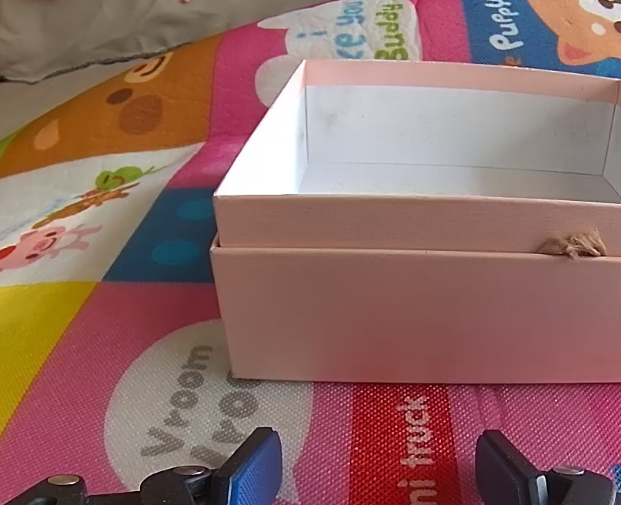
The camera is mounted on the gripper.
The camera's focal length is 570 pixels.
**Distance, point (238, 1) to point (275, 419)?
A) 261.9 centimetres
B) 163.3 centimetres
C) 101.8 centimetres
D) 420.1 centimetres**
C

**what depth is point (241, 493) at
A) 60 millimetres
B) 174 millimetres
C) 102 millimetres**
C

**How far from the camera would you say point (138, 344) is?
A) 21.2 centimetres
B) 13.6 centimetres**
A

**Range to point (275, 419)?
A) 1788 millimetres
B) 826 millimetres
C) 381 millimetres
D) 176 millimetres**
D

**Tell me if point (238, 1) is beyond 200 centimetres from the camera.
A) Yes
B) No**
B

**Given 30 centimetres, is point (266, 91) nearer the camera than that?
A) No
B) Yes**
A

